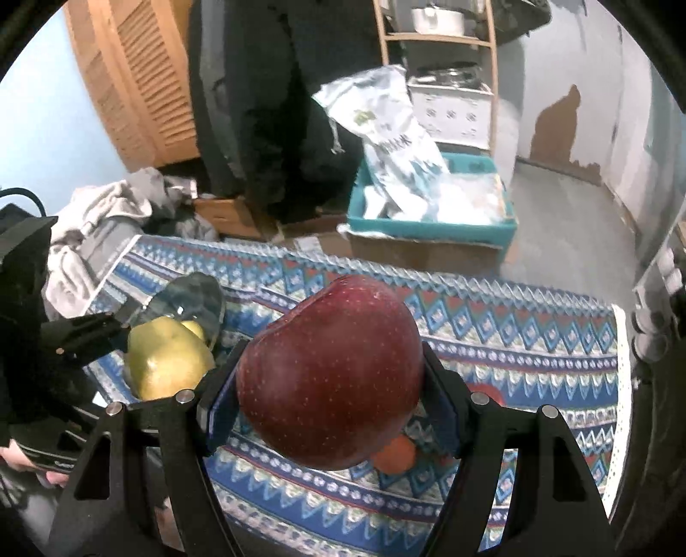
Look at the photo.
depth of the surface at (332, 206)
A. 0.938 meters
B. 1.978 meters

A

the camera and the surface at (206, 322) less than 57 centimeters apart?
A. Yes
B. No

A

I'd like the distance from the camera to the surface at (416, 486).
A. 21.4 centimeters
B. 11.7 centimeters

A

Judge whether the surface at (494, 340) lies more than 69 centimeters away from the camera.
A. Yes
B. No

B

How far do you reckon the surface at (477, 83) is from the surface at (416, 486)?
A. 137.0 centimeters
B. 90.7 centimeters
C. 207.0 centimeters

B

